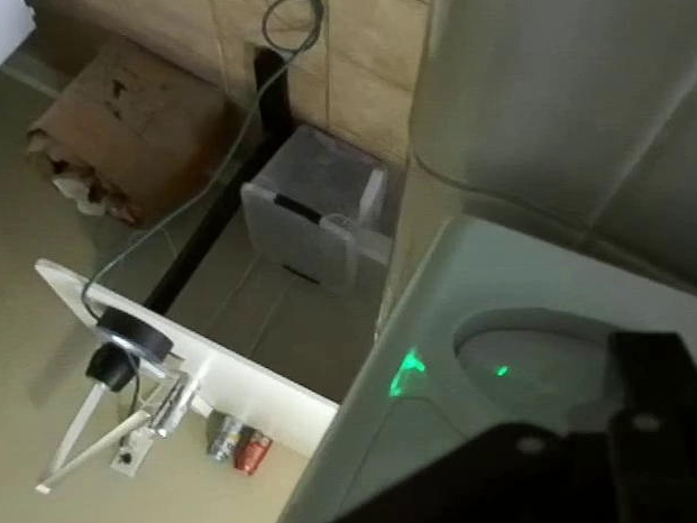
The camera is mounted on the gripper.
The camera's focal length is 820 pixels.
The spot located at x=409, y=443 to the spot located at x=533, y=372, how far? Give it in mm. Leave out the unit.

30

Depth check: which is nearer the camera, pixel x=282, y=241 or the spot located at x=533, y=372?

spot located at x=533, y=372

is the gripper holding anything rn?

Nothing that I can see

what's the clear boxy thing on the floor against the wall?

A translucent plastic storage bin

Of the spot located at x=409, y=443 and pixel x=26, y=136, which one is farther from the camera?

pixel x=26, y=136

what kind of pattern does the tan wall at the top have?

It has a grid of tiles separated by thin lines.

